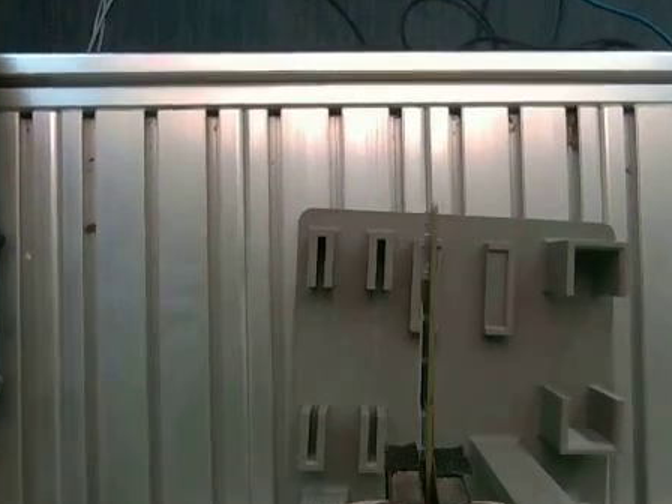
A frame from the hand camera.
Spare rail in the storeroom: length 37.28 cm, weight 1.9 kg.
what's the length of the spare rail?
The spare rail is 37.28 cm long.
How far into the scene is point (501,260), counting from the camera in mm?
approx. 370 mm
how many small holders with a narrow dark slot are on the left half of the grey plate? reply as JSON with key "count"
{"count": 4}
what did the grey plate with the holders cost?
Can't tell from a photo.
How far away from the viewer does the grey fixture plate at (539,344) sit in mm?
approx. 378 mm
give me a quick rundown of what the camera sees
A grey plate with various raised holders sits on a ribbed silver metal surface. A thin yellowish-green upright item, seen edge-on, is in front of it near the gripper at the bottom. Some loose cables lie on a dark area beyond the metal edge at the top.
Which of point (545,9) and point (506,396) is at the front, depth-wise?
point (506,396)
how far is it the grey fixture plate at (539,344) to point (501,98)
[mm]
approx. 165 mm
